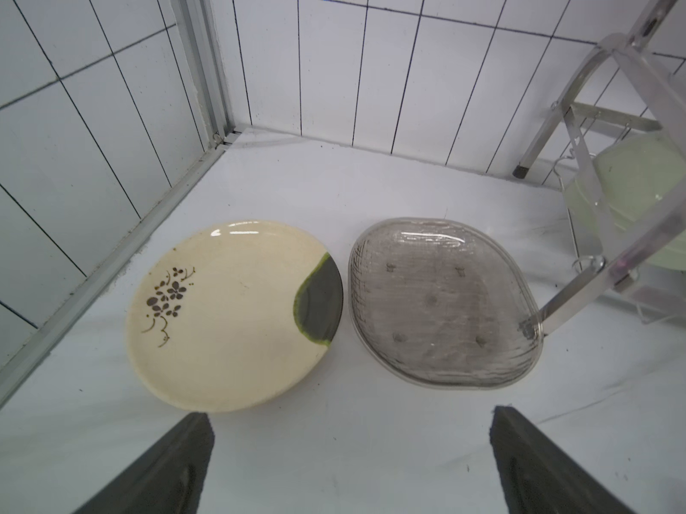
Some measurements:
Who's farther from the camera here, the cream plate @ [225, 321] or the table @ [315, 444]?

cream plate

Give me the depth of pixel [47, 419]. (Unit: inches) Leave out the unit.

6.5

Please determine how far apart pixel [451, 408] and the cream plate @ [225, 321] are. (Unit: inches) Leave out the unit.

6.5

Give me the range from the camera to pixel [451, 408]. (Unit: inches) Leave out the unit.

7.6

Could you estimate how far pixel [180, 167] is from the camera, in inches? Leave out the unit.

14.2

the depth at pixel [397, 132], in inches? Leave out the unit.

15.0

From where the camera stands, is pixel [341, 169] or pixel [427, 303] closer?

pixel [427, 303]

